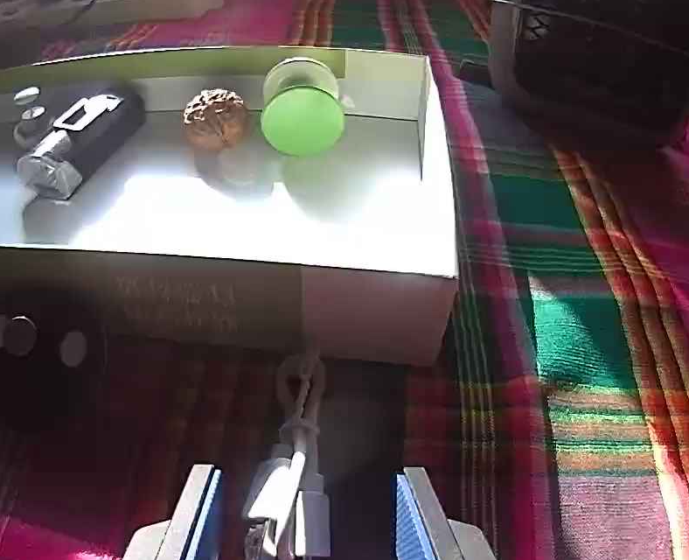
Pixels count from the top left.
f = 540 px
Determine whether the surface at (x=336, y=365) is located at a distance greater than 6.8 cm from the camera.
Yes.

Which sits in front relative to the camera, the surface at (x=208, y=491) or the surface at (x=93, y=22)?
The surface at (x=208, y=491).

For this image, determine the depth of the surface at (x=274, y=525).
About 9.8 cm.

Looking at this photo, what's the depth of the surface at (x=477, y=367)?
About 14.8 cm.

